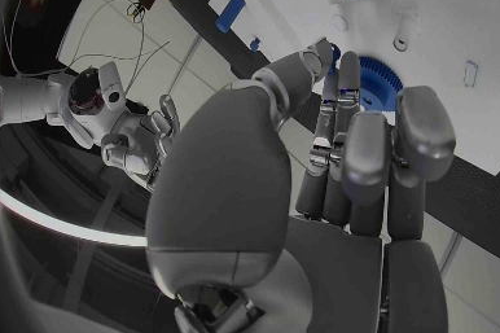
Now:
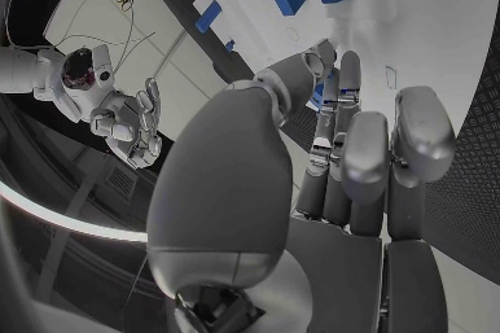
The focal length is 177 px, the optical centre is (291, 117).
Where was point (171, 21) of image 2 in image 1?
[185, 27]
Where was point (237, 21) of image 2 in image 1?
[265, 15]
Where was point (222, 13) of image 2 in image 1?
[245, 8]
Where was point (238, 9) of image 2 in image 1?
[267, 0]
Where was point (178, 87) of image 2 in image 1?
[196, 93]
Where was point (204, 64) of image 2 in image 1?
[222, 68]
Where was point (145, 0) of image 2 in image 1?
[157, 10]
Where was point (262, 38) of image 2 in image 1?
[295, 32]
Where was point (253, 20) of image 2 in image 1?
[285, 11]
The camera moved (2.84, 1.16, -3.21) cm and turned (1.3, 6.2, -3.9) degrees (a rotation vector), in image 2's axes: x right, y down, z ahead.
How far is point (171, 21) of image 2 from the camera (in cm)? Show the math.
Match in image 1: (185, 27)
Lens distortion: too large to triangulate
Estimated depth: about 150.9 cm
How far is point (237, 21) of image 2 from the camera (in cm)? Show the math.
Match in image 1: (265, 15)
Lens distortion: too large to triangulate
Estimated depth: about 20.9 cm
